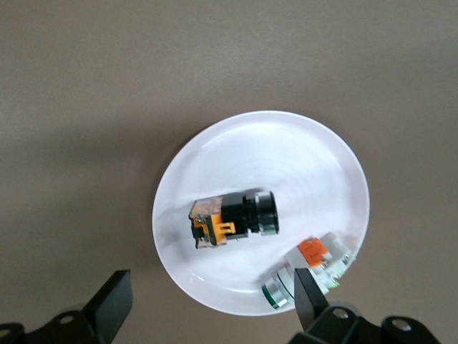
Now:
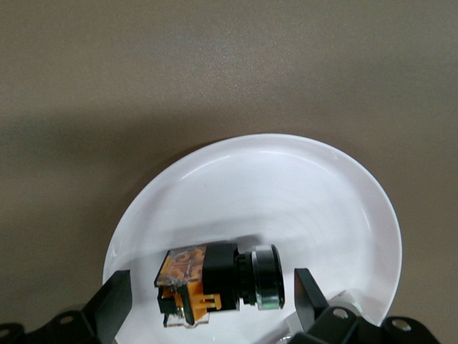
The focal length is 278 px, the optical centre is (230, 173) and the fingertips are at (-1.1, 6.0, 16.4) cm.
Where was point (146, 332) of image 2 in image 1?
[182, 263]
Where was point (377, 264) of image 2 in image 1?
[353, 209]
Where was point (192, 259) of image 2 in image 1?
[213, 203]
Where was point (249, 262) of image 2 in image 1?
[253, 203]
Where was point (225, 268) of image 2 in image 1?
[237, 205]
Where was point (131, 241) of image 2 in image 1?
[169, 194]
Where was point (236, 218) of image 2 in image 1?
[244, 176]
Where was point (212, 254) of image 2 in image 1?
[227, 198]
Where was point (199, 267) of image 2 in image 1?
[218, 207]
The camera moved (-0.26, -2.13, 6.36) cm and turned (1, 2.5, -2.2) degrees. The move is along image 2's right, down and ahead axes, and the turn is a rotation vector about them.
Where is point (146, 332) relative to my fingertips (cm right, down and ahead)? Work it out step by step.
Match in image 1: (182, 263)
Lens distortion: small
Corrected for the turn = (182, 263) rotated by (-1, -2.5, 2.2) degrees = (166, 267)
Shift in y = 267 - 332 = -65 px
Pixels from centre = 267 - 173 = 94 px
Depth = (focal length * move down - pixels from centre * move ahead) / shift = (278 * (-2.13) - 94 * 6.36) / (-65) = (-592.14 - 597.84) / (-65) = -1189.98 / (-65) = 18.3 cm
Right of the camera ~ -5.6 cm
Down from the camera ~ 10.6 cm
Offset = (right, down, depth) - fingertips = (-5.6, 10.6, 18.3) - (-1.1, 6.0, 16.4) = (-4.5, 4.6, 1.9) cm
Between the fingers? no
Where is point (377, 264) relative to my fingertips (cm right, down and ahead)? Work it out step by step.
Match in image 1: (353, 209)
Lens distortion: small
Corrected for the turn = (353, 209) rotated by (-1, -2.5, 2.2) degrees = (338, 218)
Shift in y = 218 - 264 = -46 px
Pixels from centre = 218 - 173 = 45 px
Depth = (focal length * move down - pixels from centre * move ahead) / shift = (278 * (-2.13) - 45 * 6.36) / (-46) = (-592.14 - 286.2) / (-46) = -878.34 / (-46) = 19.1 cm
Right of the camera ~ 10.2 cm
Down from the camera ~ 6.4 cm
Offset = (right, down, depth) - fingertips = (10.2, 6.4, 19.1) - (-1.1, 6.0, 16.4) = (11.3, 0.4, 2.7) cm
Between the fingers? no
